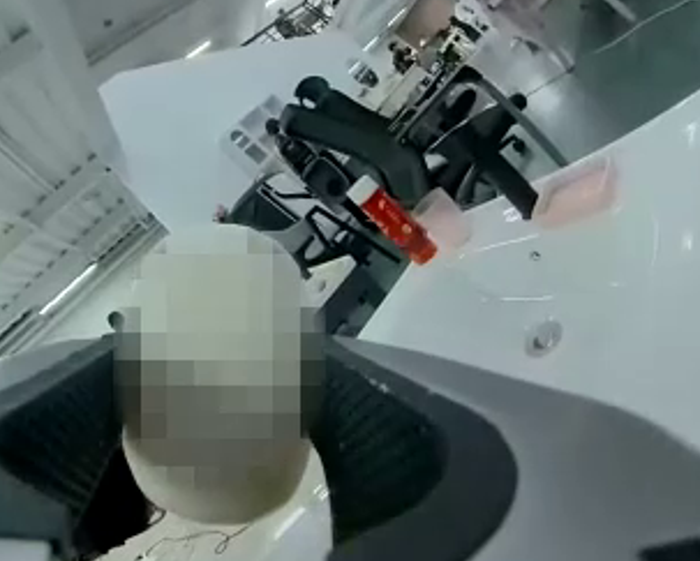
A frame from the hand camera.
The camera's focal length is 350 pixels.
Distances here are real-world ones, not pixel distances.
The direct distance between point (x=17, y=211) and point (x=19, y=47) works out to 7 feet.
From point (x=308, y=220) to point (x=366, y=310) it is 4 feet.
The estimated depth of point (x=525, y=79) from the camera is 9 feet.
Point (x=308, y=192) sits 10 feet from the camera.
